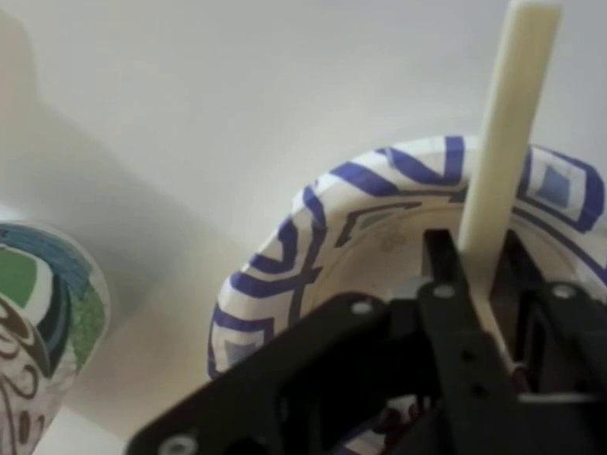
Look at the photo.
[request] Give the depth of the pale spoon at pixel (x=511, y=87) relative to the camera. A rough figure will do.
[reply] 13 cm
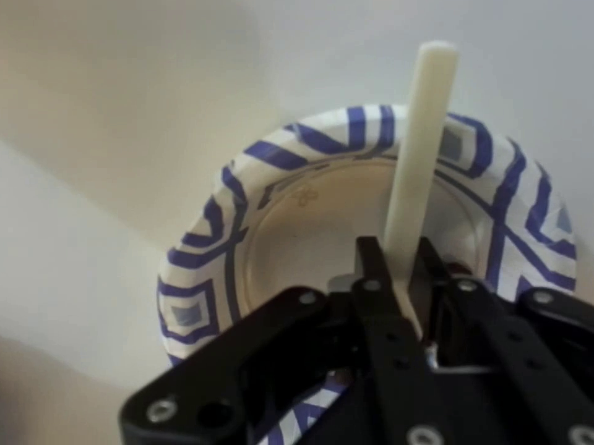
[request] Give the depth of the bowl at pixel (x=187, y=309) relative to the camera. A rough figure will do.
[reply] 15 cm
